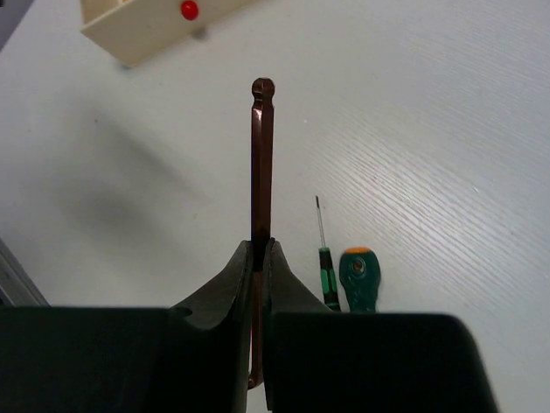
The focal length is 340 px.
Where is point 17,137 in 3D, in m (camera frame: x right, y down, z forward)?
(-0.368, -0.098, 0.487)

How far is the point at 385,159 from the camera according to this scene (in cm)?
31.3

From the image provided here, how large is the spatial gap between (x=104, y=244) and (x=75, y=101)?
20.7 centimetres

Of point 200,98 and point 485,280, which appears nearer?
point 485,280

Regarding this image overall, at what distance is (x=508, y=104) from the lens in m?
0.288

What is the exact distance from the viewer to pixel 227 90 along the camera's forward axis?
0.383m

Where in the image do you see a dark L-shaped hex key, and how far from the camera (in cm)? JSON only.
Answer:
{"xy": [261, 154], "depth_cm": 12.5}

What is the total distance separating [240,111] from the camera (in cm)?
37.2

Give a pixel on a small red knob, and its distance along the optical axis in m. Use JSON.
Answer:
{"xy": [189, 9], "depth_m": 0.367}

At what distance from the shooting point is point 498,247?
0.891 ft

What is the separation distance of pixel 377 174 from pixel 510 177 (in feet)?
0.347

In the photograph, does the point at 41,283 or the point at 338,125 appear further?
the point at 41,283

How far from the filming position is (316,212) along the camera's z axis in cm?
32.6

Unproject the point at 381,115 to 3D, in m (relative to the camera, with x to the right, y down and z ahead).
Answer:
(0.100, -0.085, 0.321)

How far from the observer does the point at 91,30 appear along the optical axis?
36.7 centimetres

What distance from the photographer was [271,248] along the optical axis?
13.2 centimetres

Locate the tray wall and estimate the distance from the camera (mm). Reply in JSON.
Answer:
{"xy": [145, 27], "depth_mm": 384}

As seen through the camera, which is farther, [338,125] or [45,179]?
[45,179]

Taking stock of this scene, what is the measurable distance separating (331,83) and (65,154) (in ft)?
1.162
